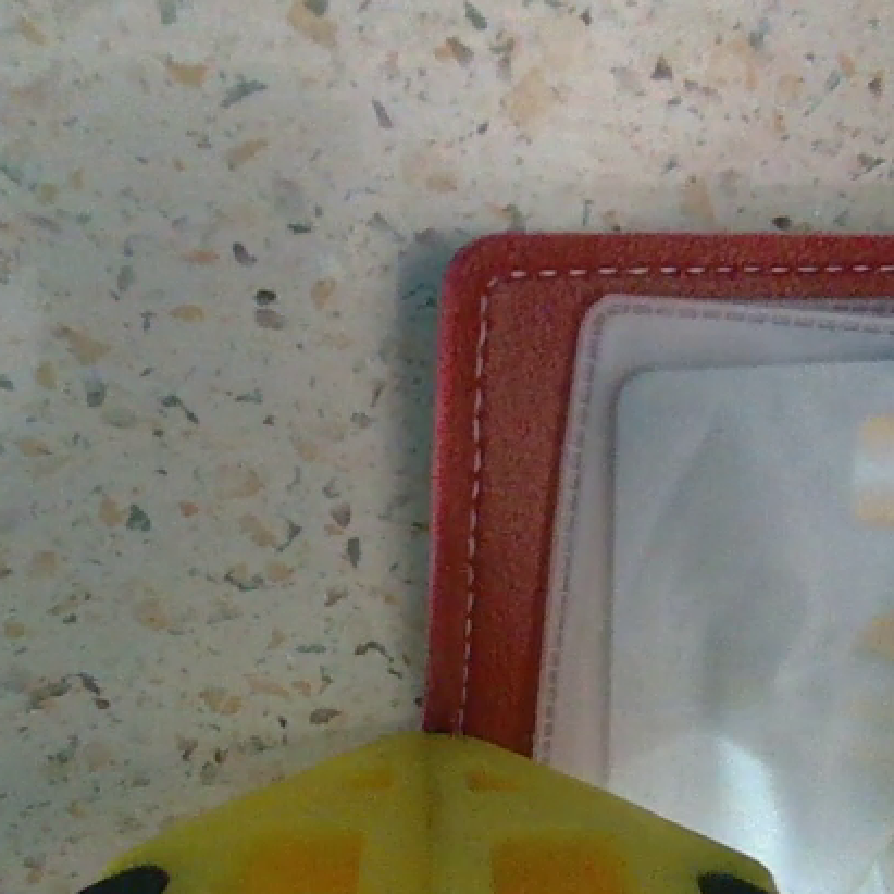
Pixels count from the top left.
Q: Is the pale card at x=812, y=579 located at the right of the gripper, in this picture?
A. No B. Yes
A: B
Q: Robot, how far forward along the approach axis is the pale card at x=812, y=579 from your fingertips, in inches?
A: 0.3 inches
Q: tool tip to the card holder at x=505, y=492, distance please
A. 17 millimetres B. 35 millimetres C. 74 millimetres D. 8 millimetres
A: B
